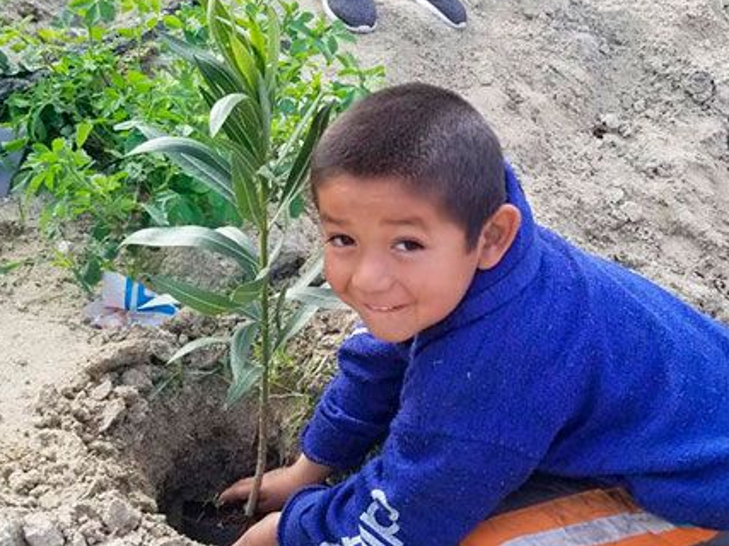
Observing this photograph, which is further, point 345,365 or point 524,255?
point 345,365

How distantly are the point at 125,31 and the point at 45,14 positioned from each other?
848 mm

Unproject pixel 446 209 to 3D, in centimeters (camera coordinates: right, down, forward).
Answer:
(14, -11, 182)

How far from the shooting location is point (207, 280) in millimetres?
2918

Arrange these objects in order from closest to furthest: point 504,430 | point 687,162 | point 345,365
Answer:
point 504,430 → point 345,365 → point 687,162

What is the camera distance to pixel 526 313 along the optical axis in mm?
1946

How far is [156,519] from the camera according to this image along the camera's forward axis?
95.8 inches

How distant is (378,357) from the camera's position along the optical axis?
92.3 inches

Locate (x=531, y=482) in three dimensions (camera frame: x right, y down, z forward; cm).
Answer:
(35, 43, 228)

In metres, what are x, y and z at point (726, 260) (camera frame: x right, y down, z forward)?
(1.18, -0.04, 3.56)

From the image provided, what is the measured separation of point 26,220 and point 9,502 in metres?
0.97

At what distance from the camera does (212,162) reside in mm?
2227

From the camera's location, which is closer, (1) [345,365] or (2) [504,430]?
(2) [504,430]

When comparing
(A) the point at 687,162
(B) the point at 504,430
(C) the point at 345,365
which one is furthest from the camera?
(A) the point at 687,162

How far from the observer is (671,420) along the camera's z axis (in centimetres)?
204

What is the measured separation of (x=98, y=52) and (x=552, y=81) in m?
1.73

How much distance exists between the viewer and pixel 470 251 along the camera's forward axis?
1.89 metres

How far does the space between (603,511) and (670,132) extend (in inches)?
84.9

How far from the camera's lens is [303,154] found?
7.00 feet

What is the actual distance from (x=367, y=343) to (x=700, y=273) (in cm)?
156

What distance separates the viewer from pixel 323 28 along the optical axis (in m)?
2.90

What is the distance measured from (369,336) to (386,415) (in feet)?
0.74

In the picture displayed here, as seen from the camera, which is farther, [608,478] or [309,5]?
[309,5]
